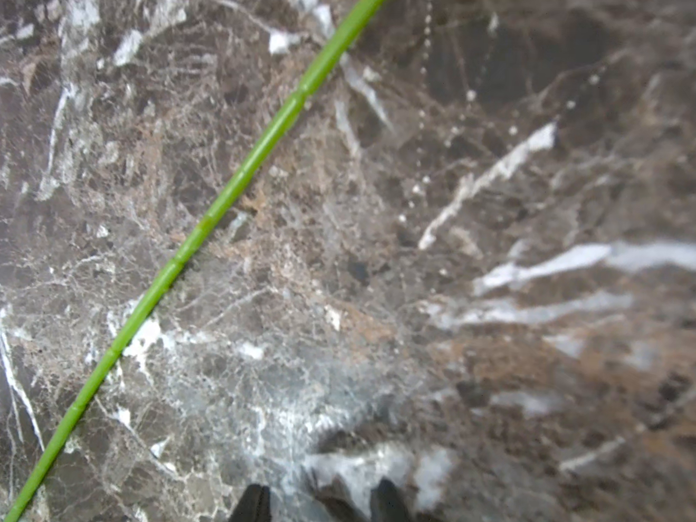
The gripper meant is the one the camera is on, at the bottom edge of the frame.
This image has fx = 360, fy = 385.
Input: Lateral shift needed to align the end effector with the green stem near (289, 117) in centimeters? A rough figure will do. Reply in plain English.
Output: 1 centimeter left or so.
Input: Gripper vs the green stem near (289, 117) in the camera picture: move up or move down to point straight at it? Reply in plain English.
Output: Move up in the image.
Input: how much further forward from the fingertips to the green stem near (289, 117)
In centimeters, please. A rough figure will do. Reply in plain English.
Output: 6 centimeters from the fingertips.
